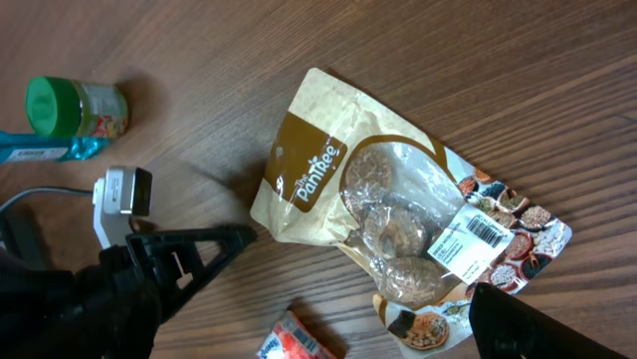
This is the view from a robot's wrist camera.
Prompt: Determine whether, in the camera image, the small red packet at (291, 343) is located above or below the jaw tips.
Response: The small red packet at (291, 343) appears below the jaw tips in the camera image.

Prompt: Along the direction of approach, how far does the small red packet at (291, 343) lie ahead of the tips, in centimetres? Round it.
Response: Still 14 centimetres.

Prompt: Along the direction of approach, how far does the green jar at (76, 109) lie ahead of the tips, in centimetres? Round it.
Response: Still 28 centimetres.

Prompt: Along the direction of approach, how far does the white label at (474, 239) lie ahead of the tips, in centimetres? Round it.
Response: Still 13 centimetres.

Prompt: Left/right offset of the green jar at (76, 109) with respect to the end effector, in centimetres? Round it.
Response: Just about 26 centimetres to the left.

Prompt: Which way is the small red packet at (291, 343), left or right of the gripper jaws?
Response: Left.

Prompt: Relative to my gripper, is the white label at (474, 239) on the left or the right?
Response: Right, I think.

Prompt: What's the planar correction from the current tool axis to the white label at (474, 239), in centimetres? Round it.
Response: The gripper should go 12 centimetres to the right and 7 centimetres down.

